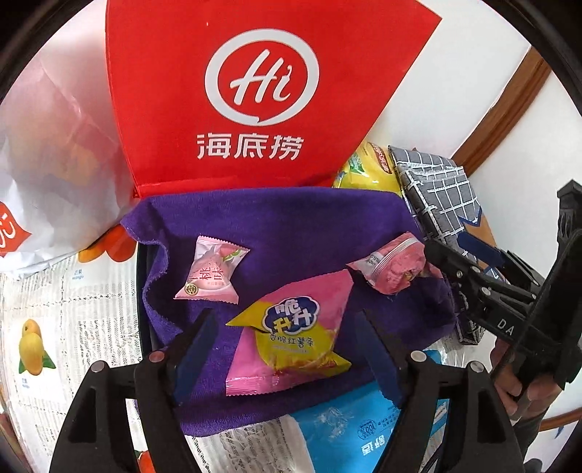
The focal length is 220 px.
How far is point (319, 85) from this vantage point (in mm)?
135

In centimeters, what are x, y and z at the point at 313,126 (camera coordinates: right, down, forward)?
(2.3, -11.1, 17.2)

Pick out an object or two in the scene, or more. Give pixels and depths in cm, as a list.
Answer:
- small peach candy packet (213,271): 17.6 cm
- purple towel (291,218): 25.2 cm
- blue packet (357,429): 11.6 cm

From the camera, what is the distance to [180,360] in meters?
0.068

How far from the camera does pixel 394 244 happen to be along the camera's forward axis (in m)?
0.217

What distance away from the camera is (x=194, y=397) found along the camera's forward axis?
146 mm

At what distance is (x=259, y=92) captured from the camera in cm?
13.3

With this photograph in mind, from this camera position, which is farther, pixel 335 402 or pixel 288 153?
pixel 288 153

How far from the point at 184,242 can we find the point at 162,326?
9.1 cm

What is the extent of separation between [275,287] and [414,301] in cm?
17.7

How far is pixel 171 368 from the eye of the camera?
0.064 m

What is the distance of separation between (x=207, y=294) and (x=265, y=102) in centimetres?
16.0

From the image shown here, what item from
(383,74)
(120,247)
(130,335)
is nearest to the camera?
(383,74)

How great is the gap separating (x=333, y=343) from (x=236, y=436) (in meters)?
0.123

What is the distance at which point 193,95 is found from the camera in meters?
0.119

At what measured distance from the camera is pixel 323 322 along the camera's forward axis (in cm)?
14.2

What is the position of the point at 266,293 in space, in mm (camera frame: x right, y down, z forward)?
(-20, 38, 210)

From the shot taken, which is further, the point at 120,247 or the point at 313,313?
the point at 120,247
